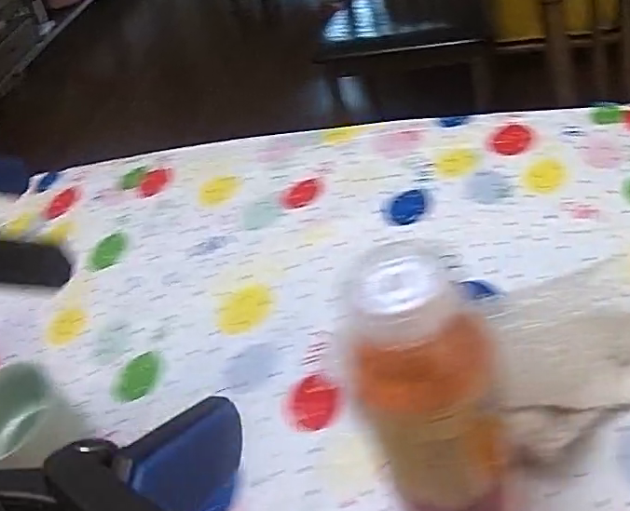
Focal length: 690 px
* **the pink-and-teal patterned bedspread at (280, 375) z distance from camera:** can't see any pink-and-teal patterned bedspread
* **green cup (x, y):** (9, 423)
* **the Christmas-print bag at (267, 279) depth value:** not in this picture
